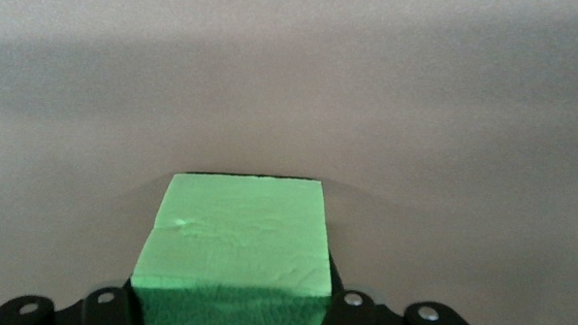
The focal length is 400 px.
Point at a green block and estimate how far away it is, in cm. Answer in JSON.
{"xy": [232, 286], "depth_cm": 11.6}
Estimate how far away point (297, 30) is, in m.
0.148
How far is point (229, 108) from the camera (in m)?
0.159
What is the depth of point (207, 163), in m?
0.167
